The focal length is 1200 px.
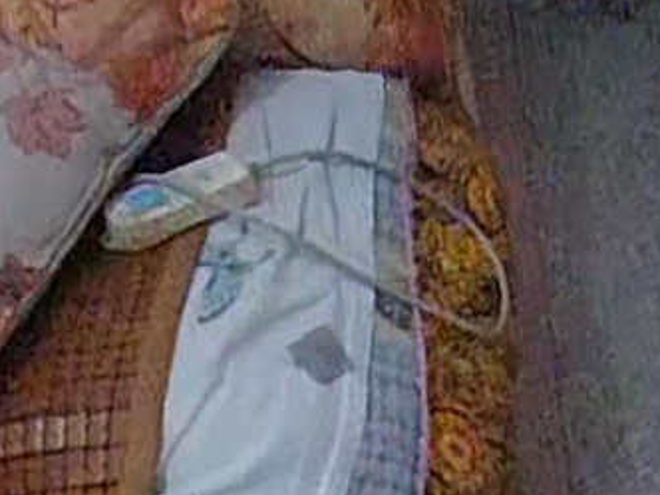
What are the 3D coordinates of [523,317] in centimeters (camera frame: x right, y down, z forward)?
(17.4, 6.2, 107.9)

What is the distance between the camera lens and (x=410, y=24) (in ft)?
3.950

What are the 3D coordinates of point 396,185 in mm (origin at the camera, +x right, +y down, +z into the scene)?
(60, -55, 1074)

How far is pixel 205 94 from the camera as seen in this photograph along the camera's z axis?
104.6 cm

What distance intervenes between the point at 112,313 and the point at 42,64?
21.1 centimetres

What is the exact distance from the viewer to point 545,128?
50.78 inches

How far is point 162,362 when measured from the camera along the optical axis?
931 mm

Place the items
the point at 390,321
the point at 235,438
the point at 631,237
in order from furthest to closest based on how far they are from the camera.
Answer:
the point at 631,237
the point at 390,321
the point at 235,438

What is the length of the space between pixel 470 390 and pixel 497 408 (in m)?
0.039

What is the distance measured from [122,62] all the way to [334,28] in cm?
30.8

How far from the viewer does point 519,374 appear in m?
1.049

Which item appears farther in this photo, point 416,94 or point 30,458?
point 416,94

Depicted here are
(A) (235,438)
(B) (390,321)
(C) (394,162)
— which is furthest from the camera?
(C) (394,162)

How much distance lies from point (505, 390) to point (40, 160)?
431mm

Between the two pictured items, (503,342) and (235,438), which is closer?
(235,438)

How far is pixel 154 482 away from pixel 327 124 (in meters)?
0.391

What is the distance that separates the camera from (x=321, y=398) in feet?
2.908

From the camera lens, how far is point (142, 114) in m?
0.989

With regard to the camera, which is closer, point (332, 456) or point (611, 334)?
point (332, 456)

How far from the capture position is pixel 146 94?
987mm

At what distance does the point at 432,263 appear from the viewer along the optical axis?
1.050m

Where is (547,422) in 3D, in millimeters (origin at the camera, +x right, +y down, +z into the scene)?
(190, 153, 1052)

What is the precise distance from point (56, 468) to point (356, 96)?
46.8 cm
